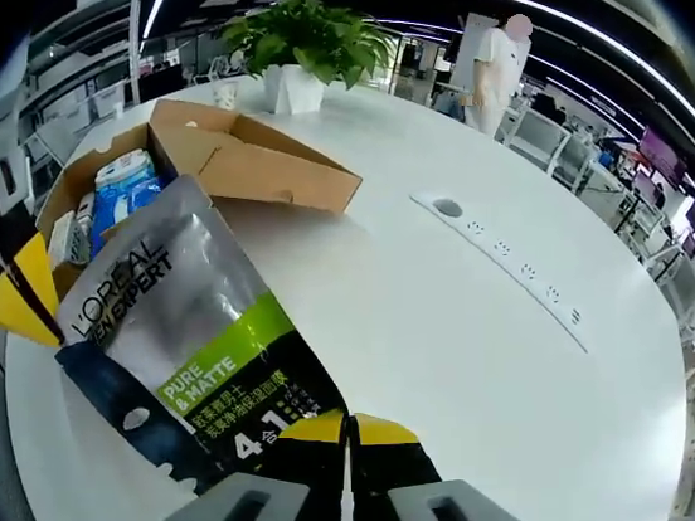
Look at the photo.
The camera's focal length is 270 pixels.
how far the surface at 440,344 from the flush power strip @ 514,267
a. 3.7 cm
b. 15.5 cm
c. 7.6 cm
b. 15.5 cm
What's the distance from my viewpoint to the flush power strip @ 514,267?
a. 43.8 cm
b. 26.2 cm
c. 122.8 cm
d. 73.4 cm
b. 26.2 cm
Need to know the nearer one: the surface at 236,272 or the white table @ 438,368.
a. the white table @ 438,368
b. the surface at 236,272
b. the surface at 236,272
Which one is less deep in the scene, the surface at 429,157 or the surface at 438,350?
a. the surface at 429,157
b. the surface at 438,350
b. the surface at 438,350
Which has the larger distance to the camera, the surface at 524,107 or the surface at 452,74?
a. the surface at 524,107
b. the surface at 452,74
b. the surface at 452,74
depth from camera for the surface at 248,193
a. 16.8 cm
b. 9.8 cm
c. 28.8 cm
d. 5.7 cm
a. 16.8 cm
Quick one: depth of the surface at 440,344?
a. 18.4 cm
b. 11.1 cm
a. 18.4 cm
